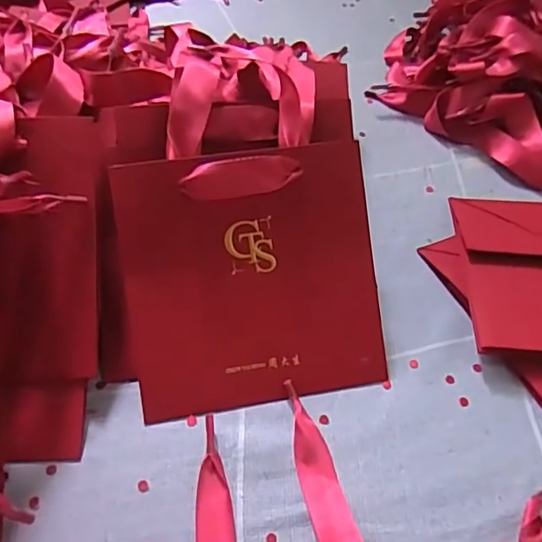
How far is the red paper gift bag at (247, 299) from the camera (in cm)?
30.5
